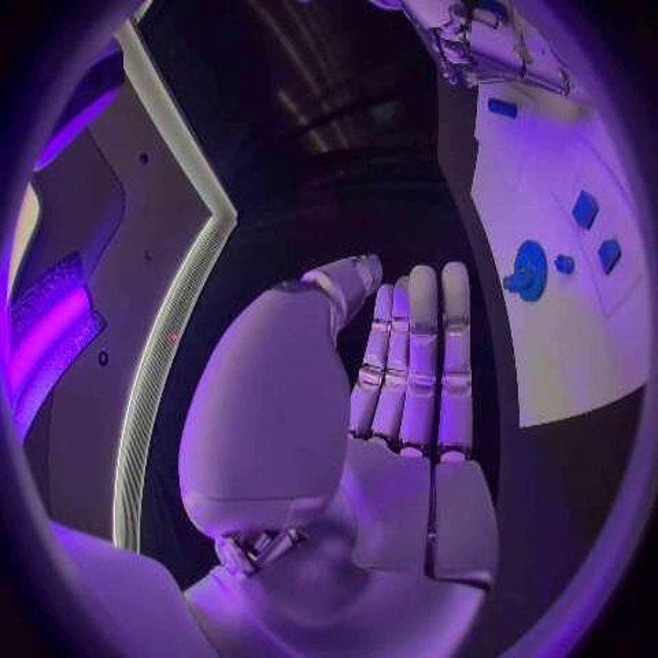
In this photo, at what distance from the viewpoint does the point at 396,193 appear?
32.71 inches

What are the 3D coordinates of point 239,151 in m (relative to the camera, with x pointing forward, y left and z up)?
(1.059, 0.695, 1.077)

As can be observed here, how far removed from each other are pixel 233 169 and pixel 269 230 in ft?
2.193

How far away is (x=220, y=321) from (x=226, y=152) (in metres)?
1.113

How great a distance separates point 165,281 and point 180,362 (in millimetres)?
482

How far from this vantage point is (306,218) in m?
1.012

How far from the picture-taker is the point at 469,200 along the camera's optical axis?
31.7 centimetres

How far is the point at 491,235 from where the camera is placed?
24.4 centimetres

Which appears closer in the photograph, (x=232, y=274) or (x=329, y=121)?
(x=329, y=121)

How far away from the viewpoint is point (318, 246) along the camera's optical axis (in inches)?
35.20

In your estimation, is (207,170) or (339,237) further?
(207,170)

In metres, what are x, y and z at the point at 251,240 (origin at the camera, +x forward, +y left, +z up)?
(1.175, 0.555, 0.496)

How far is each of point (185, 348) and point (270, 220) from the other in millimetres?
938

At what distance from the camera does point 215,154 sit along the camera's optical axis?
1131mm

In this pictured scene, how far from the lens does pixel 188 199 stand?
1096mm

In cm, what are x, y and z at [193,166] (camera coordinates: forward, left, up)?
(108.1, 115.8, 110.2)

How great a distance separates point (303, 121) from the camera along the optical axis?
0.767 meters

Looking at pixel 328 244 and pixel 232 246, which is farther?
pixel 232 246

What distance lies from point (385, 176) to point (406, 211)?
0.809ft

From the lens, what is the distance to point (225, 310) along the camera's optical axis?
101.5cm

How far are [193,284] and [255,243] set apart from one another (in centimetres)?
56.6
